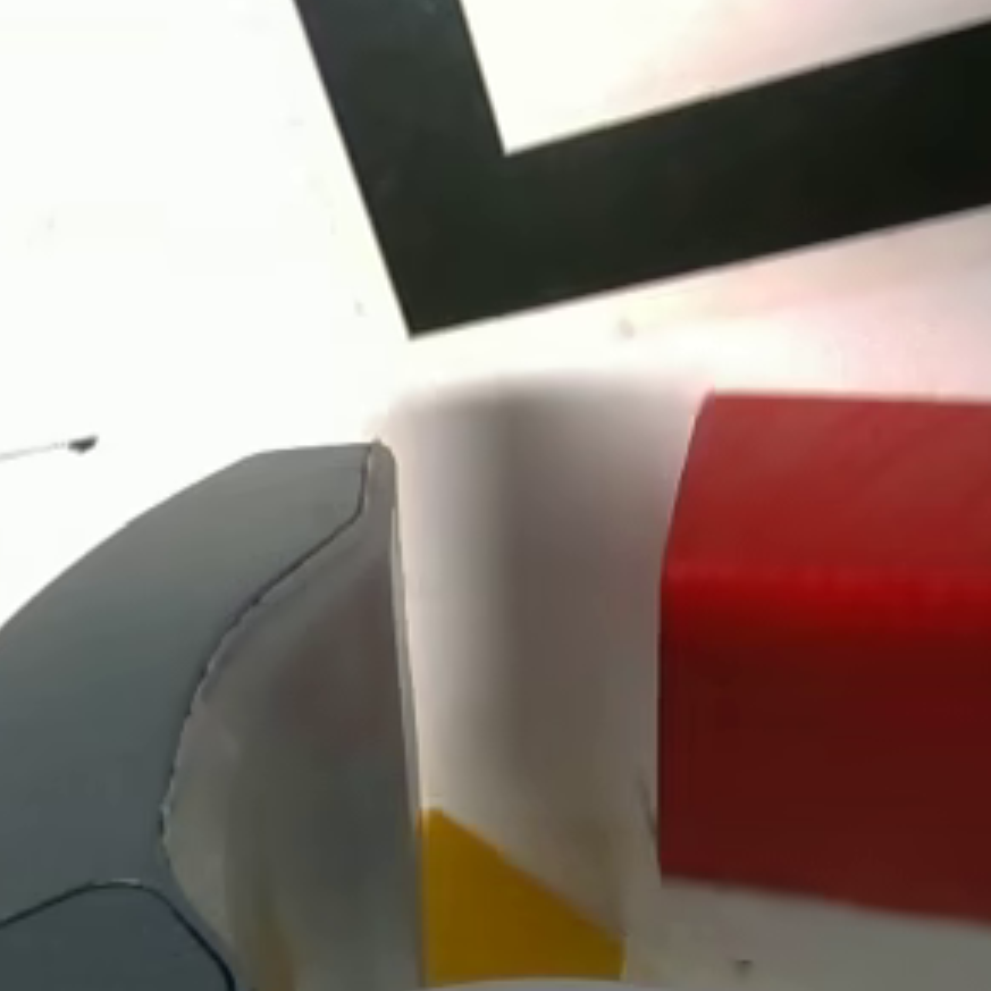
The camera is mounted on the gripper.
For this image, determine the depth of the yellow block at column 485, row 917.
about 7.8 in
